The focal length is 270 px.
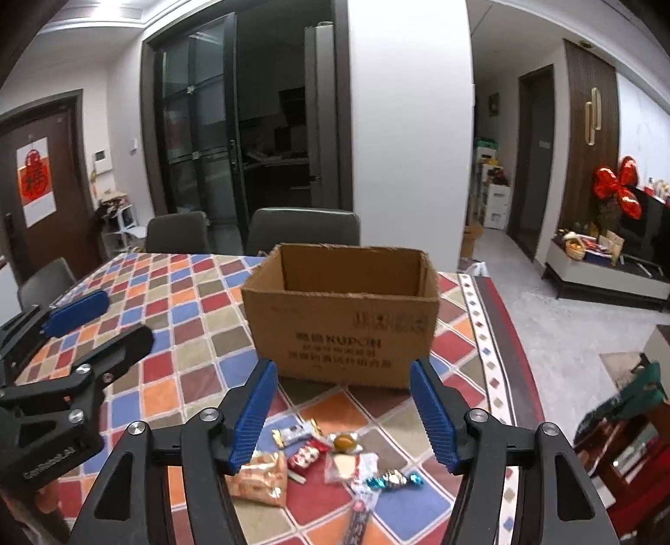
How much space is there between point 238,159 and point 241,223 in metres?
0.428

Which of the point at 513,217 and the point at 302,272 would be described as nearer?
the point at 302,272

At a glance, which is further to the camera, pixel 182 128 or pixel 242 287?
pixel 182 128

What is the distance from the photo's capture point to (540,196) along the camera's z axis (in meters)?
2.150

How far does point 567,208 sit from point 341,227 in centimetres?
217.5

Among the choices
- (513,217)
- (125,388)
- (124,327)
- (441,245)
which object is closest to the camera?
(125,388)

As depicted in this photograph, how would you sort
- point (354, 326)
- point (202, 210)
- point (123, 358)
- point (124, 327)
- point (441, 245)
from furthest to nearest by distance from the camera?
point (202, 210), point (441, 245), point (124, 327), point (354, 326), point (123, 358)

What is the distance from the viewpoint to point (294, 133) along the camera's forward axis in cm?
322.0

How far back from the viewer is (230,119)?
4.442 feet

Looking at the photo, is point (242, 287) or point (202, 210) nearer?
point (242, 287)

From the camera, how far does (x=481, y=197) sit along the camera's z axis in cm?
313.6

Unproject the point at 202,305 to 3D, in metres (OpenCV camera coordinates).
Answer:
(-0.296, 0.070, 0.540)

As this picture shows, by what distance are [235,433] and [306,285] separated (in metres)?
0.379

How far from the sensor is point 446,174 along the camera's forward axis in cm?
117.6

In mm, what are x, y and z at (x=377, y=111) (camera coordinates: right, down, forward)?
(196, -777, 1108)

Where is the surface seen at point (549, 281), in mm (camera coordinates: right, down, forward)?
(1958, 42, 1868)

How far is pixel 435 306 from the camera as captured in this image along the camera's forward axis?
0.261 meters

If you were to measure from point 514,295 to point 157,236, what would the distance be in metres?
2.281

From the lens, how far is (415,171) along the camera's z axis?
1.210 meters

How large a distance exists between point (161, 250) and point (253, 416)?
1.081 meters

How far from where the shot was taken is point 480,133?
3467 mm

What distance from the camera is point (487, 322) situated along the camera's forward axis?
1.460ft

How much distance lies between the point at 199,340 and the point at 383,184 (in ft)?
3.701
